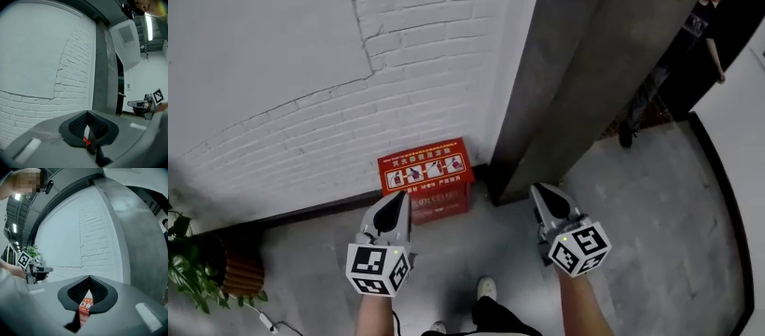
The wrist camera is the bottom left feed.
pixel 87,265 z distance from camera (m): 0.57
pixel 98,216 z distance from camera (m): 0.53
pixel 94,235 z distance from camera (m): 0.55
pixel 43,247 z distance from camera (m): 1.31
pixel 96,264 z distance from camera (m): 0.52
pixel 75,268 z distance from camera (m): 0.65
